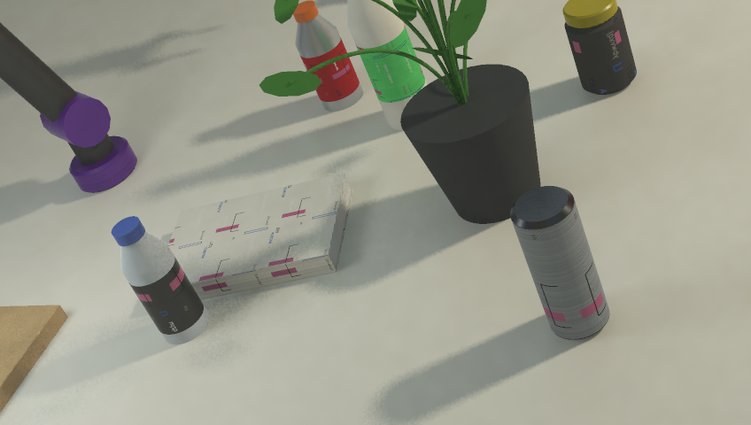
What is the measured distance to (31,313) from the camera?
4.184 feet

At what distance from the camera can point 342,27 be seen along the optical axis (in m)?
1.618

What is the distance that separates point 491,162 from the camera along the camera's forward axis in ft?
3.564

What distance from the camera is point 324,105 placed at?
4.731 ft

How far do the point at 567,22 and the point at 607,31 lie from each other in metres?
0.044

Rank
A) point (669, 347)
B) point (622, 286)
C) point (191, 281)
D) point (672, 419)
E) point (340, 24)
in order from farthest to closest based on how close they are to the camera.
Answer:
point (340, 24)
point (191, 281)
point (622, 286)
point (669, 347)
point (672, 419)

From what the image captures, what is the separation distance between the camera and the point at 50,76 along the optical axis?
140.9 cm

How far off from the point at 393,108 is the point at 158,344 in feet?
1.263

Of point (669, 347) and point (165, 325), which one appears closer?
point (669, 347)

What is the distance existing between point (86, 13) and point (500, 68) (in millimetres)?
1114

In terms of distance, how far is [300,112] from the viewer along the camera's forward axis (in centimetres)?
146.7

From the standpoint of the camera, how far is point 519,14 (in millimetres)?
1466

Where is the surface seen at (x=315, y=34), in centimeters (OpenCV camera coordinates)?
(-7.2, -21.4, 137.8)

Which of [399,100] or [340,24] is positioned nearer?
[399,100]

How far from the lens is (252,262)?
1.195 metres

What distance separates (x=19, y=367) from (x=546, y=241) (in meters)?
0.614

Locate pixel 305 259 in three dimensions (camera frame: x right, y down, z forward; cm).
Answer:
(-7.1, 4.8, 116.7)

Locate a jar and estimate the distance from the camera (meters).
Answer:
(600, 45), 1.210 meters
